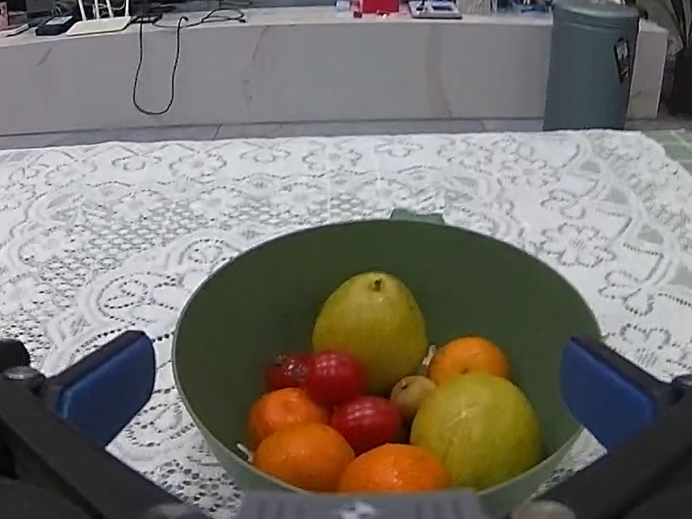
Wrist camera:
Operator: Suppose someone pokes the green bowl seen at (x=474, y=284) so it slides right in the picture; does it go away from the centre or toward the centre of the frame?
Robot: away from the centre
Operator: Moving the green bowl seen at (x=474, y=284) which way, right or left, would make it less off-centre in the picture?
Robot: left
